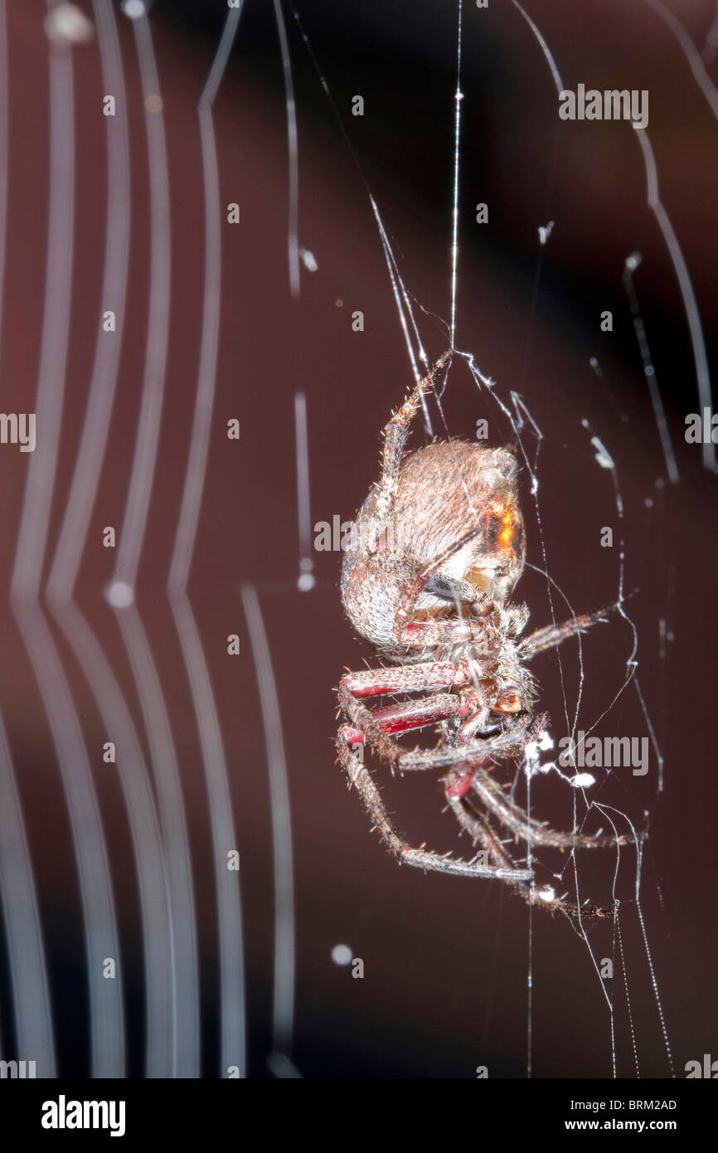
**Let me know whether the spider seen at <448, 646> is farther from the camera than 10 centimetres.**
no

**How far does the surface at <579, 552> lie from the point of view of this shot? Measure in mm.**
70 millimetres

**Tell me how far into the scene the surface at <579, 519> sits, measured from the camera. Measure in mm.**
71 millimetres

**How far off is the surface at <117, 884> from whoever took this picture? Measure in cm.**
7.5 centimetres

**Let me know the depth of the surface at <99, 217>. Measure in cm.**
6.9 centimetres

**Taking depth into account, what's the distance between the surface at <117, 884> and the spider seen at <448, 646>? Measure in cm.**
3.2 centimetres

